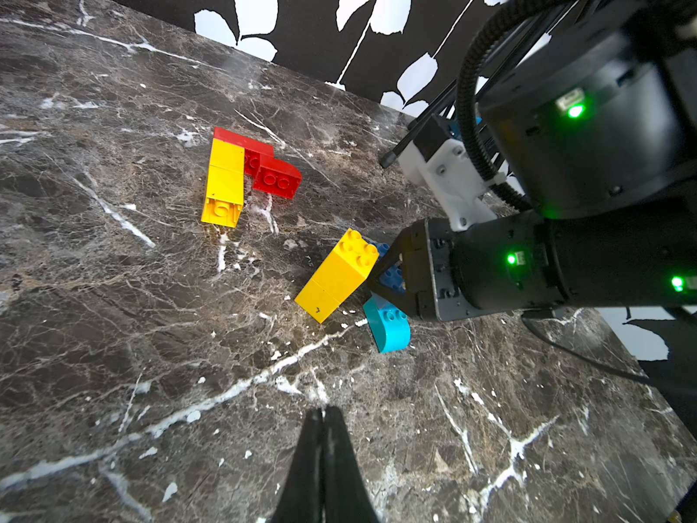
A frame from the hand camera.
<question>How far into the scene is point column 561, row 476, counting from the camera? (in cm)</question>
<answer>32.5 cm</answer>
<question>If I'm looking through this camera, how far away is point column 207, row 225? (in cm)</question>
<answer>25.6 cm</answer>
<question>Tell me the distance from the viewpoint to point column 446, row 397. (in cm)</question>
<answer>29.9 cm</answer>
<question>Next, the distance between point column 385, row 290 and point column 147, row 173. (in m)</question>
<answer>0.240 m</answer>
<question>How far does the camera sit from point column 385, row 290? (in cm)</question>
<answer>26.7 cm</answer>
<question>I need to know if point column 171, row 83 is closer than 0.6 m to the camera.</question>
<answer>Yep</answer>
